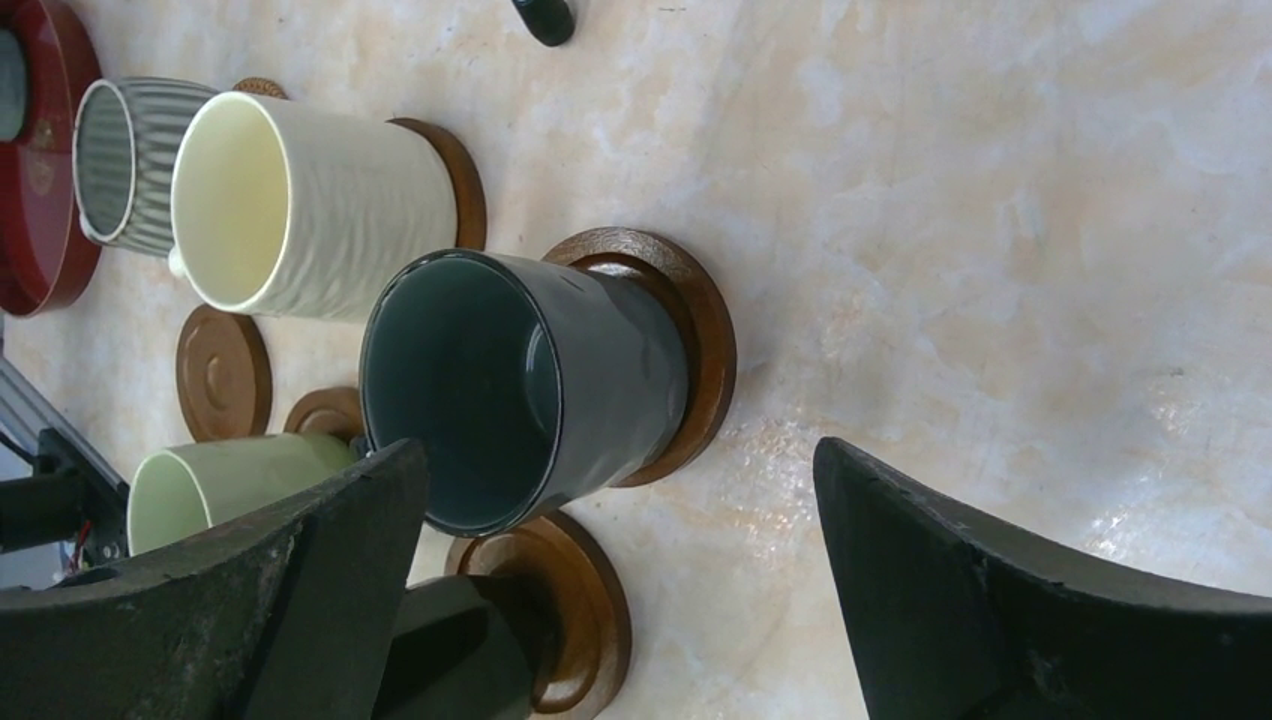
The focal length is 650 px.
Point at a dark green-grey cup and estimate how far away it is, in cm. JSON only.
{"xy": [509, 375], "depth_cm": 27.4}
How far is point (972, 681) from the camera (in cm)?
8.2
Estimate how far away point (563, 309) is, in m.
0.191
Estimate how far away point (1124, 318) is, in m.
0.190
